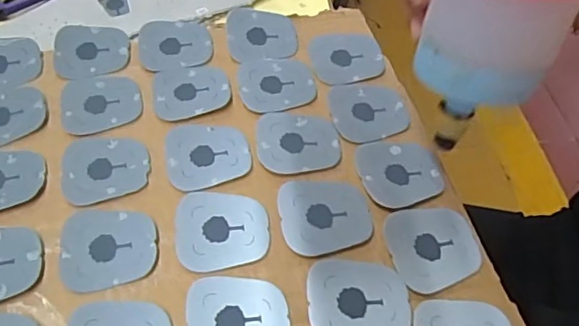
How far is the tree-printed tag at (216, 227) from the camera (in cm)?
21.7
